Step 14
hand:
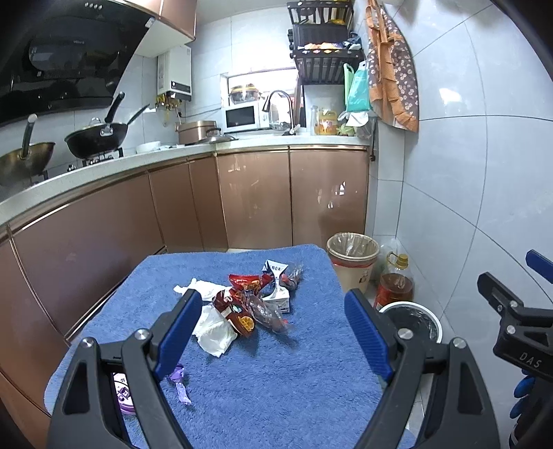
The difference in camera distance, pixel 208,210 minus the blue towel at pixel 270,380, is 36.6 in.
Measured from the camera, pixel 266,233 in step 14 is 54.4 in away.
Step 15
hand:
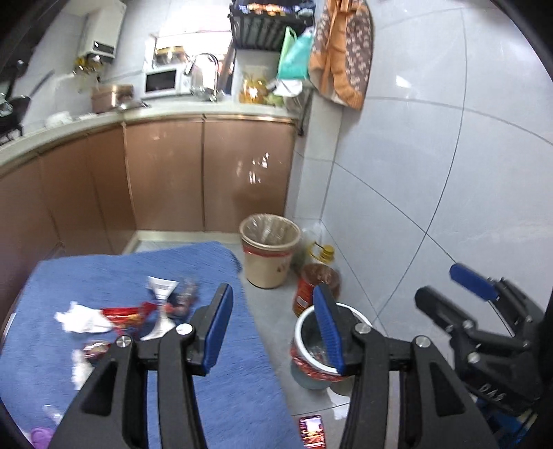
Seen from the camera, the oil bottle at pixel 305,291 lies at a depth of 31.7 in.
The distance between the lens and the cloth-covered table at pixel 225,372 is 9.8 in.
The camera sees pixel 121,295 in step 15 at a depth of 12.7 in.
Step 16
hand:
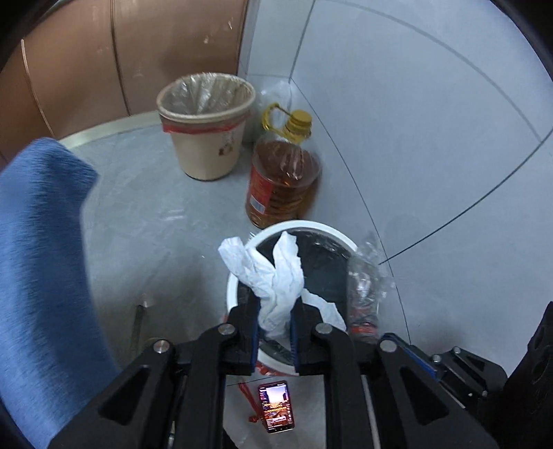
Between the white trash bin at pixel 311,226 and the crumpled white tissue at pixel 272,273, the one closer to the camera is the crumpled white tissue.
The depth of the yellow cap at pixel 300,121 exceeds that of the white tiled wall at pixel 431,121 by 6.6 in.
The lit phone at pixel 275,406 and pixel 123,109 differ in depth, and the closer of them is the lit phone at pixel 275,406.
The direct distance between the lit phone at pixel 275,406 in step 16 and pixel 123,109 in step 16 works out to 45.5 in.
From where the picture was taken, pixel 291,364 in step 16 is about 10.3 in away.
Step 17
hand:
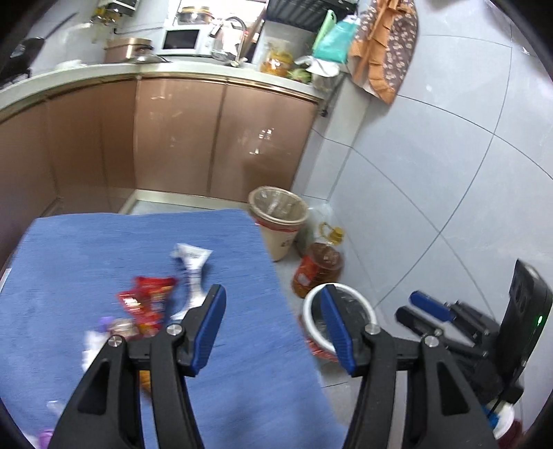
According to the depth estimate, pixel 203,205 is 47.4 in from the camera.
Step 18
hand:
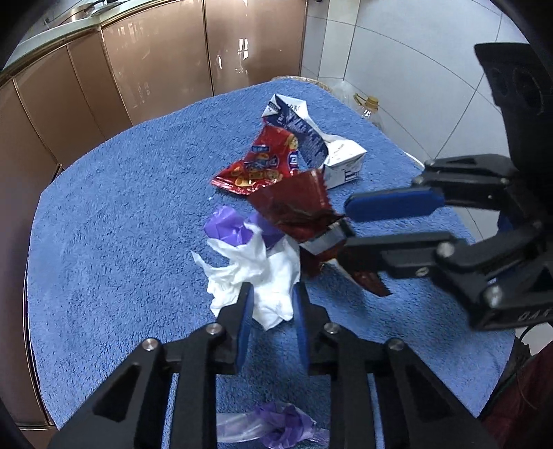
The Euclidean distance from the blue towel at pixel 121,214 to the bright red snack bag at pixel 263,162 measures 6.5 in.
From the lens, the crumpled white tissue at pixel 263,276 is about 5.0 in away.
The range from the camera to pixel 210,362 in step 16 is 2.4 in.
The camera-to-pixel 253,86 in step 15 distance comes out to 47.5 in.
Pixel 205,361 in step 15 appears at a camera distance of 2.5 in.
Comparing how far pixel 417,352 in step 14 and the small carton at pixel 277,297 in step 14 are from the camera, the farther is the small carton at pixel 277,297 in step 14.
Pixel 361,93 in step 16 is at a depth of 11.6 in.
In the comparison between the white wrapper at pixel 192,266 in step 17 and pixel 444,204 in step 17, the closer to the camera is the white wrapper at pixel 192,266 in step 17.
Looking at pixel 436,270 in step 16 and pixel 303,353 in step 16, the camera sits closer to pixel 303,353 in step 16.
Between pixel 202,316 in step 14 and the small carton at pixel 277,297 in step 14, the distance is 5.6 in.
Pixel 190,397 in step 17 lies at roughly 7.3 in from the camera.
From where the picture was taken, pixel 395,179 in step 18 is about 9.0 in away.
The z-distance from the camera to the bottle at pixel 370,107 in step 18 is 23.7 in.
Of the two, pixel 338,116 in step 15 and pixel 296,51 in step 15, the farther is pixel 338,116 in step 15.
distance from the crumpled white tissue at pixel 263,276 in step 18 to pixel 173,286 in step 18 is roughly 3.4 in
